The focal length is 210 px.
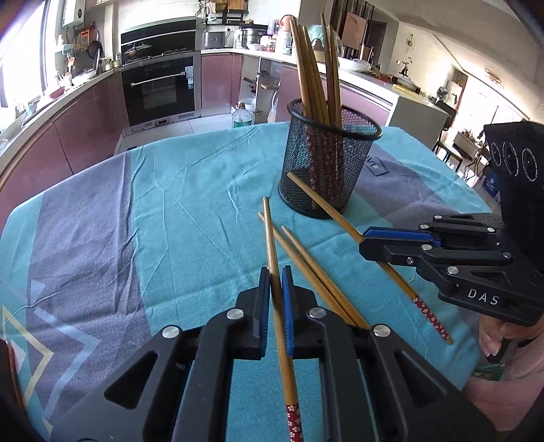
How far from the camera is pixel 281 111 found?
3.960 ft

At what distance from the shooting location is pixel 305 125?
0.142 metres

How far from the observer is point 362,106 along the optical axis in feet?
2.134

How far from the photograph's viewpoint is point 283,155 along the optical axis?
26.4 centimetres

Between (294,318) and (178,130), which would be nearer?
(294,318)

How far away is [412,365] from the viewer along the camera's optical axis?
0.044 meters

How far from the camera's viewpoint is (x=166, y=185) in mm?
203

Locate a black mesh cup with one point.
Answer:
(332,160)

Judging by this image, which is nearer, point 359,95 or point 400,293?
point 400,293

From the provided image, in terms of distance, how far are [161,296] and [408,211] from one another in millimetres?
274

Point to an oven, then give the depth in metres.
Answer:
(158,88), 1.473 metres

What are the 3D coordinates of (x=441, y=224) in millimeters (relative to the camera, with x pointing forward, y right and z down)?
(118, 124, 4)

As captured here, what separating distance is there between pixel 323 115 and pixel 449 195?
0.932 feet

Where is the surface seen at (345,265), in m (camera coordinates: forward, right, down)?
(0.165, 0.060, 0.038)

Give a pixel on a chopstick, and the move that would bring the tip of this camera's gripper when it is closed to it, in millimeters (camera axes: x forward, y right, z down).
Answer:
[272, 245], offset (11, -1, -17)

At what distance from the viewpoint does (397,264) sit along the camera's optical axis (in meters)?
0.111

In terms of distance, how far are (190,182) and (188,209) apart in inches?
1.61

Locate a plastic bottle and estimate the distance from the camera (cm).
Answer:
(242, 117), 150.5 cm

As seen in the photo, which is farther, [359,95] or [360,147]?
[359,95]

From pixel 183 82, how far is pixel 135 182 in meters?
1.984

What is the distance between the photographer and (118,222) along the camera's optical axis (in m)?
0.161
